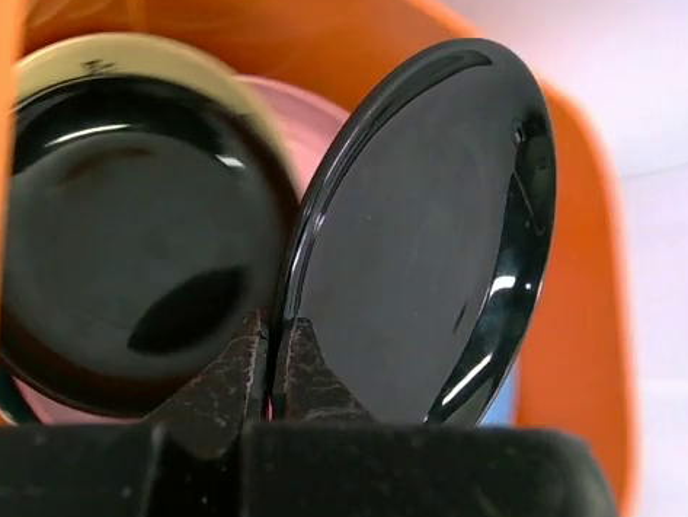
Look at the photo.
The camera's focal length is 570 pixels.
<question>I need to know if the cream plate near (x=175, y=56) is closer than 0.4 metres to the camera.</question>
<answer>yes</answer>
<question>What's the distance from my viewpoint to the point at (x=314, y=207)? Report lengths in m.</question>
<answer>0.134 metres</answer>
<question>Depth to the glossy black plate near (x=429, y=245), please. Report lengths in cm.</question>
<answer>19.1 centimetres</answer>
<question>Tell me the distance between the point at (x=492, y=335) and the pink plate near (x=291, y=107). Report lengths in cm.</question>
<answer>16.4 centimetres</answer>
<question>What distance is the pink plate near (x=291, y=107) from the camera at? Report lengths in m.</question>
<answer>0.310 metres</answer>
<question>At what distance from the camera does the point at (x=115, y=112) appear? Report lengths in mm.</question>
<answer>234 millimetres</answer>
